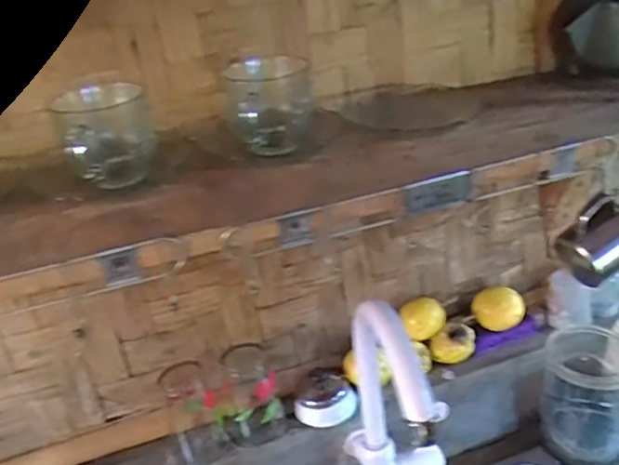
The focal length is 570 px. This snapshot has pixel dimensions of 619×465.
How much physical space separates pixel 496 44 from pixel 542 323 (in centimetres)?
35.9

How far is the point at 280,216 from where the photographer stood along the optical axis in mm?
430

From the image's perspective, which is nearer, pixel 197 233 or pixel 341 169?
pixel 197 233

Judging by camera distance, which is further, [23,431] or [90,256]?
[23,431]

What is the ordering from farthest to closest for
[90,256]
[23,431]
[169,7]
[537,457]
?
1. [537,457]
2. [23,431]
3. [169,7]
4. [90,256]

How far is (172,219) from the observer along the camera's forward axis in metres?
0.435

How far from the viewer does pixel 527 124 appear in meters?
0.547

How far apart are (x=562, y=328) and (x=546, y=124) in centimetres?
30.3

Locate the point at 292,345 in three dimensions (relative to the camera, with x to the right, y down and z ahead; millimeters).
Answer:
(-21, 137, 693)

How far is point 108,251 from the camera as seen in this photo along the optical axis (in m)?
0.401

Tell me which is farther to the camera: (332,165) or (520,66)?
(520,66)

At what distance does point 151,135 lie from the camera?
1.669 feet

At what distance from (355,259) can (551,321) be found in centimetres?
28.2

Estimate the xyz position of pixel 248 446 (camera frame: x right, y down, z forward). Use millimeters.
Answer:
(-70, 245, 651)

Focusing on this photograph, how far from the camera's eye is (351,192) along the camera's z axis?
0.452m

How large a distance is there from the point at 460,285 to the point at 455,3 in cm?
34.8

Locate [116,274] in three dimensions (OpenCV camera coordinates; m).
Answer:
(-0.141, 0.031, 0.417)

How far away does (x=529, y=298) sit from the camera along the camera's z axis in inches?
30.00

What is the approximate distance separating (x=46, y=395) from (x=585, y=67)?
0.702 meters

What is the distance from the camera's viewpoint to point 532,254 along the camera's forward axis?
2.500 ft

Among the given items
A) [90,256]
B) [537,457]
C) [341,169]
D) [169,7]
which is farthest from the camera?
[537,457]

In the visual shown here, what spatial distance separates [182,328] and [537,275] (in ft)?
1.501

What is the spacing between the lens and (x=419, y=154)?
1.647 feet
